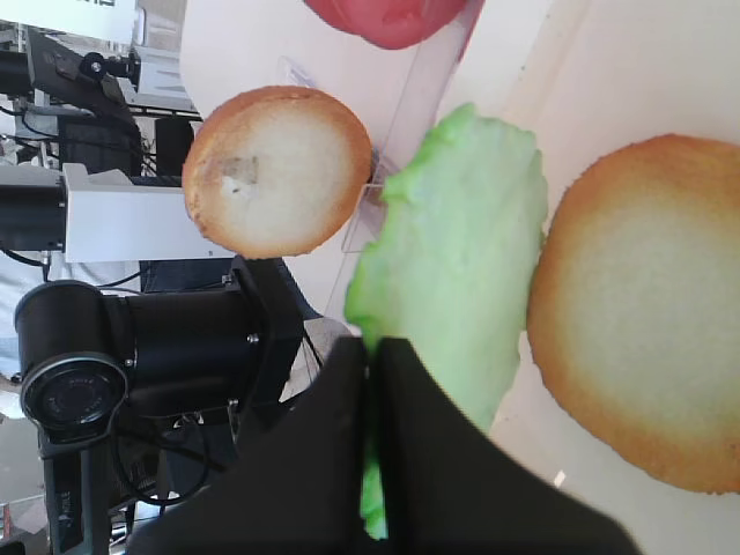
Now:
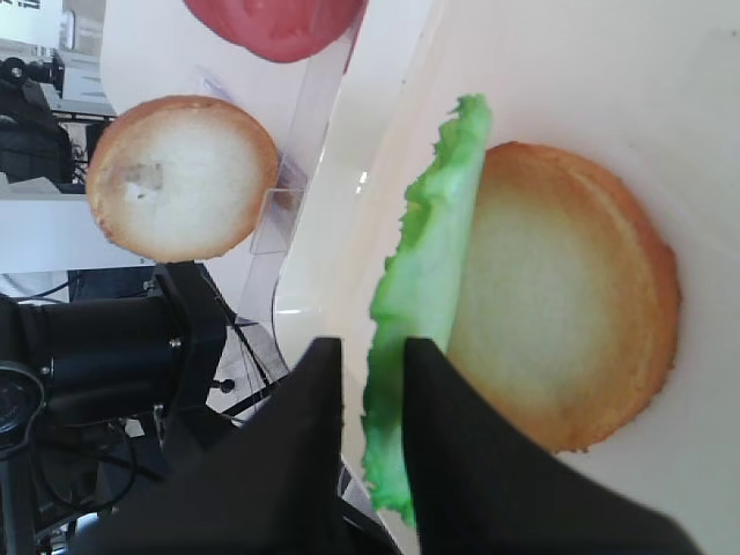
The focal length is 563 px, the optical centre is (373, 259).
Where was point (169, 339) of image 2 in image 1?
[247, 335]
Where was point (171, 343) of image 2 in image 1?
[249, 339]
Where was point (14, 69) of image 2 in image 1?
[94, 64]
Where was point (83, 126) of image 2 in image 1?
[153, 120]
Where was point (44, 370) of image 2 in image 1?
[128, 362]
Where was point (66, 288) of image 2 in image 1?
[138, 278]
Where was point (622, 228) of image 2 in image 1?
out of view
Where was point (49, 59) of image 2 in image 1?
[125, 54]
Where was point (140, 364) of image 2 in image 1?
[218, 358]
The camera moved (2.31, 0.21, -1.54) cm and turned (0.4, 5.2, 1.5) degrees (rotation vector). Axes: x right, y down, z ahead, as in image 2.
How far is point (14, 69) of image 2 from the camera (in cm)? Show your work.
In image 1: (94, 64)
Lens distortion: small
Corrected for the turn = (94, 64) rotated by (-0.4, -5.2, -1.5) degrees = (23, 67)
Disparity in x = 23 − 14 = 9 px, too small to triangulate
Estimated depth ≈ 101.2 cm
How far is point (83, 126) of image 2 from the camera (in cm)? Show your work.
In image 1: (153, 120)
Lens distortion: small
Corrected for the turn = (153, 120) rotated by (-0.4, -5.2, -1.5) degrees = (88, 125)
Disparity in x = 88 − 83 = 5 px, too small to triangulate
Estimated depth ≈ 223.6 cm
